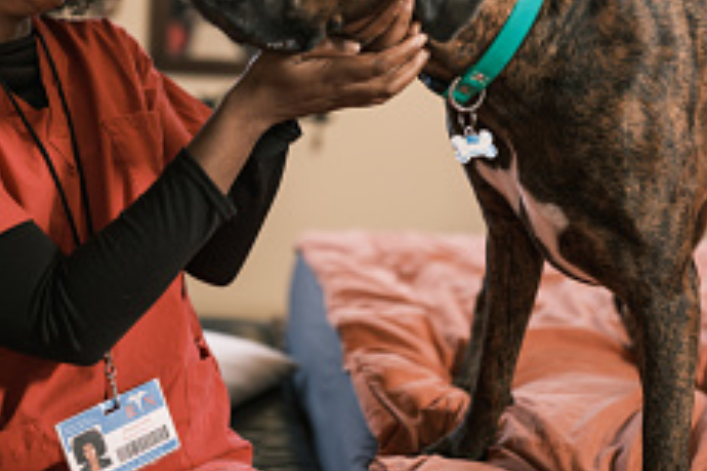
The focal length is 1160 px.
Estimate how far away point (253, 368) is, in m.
2.295
